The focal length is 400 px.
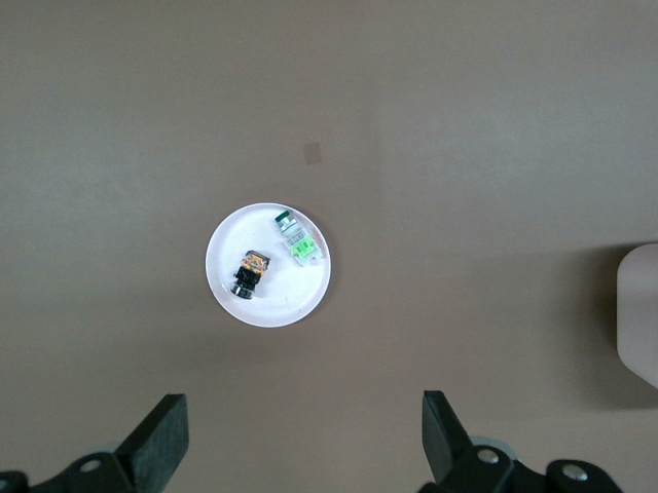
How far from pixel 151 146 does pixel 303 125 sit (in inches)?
8.94

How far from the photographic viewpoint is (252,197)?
23.19 inches

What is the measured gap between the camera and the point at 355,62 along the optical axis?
563 millimetres

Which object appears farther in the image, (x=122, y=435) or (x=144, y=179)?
(x=122, y=435)

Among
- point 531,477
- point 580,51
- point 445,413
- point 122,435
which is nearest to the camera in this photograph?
point 531,477

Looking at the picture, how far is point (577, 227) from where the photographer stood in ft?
1.90

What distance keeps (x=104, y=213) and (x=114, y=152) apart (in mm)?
92

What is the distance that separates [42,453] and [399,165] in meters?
0.73

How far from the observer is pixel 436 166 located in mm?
576

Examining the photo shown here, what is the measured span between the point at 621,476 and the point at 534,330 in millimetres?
276

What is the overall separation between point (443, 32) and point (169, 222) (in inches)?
18.98

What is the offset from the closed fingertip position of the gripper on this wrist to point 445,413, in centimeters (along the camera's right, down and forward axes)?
(4.7, -0.9, -3.5)

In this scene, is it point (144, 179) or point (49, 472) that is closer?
point (144, 179)

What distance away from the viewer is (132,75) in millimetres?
574

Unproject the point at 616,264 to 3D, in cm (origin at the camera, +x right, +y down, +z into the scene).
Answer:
(42.0, 2.0, 58.4)

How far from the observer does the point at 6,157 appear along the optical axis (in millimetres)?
593

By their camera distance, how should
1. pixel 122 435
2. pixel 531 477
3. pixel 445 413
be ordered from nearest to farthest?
pixel 531 477
pixel 445 413
pixel 122 435

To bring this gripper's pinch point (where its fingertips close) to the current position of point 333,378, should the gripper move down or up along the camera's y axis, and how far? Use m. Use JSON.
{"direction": "down", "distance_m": 0.135}

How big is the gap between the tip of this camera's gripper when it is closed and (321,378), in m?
0.47

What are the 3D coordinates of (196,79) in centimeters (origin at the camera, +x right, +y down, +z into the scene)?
(-19.5, -24.8, 57.2)

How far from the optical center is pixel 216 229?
0.58 meters

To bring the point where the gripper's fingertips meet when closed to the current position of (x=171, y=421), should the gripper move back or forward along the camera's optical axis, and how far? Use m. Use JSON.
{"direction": "back", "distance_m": 0.028}

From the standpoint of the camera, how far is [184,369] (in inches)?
24.51

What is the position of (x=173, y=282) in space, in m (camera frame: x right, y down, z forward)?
(-0.243, 0.049, 0.607)

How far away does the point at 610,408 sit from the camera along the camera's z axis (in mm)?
609

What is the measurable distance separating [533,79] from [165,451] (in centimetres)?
62.7

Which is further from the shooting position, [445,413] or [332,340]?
[332,340]
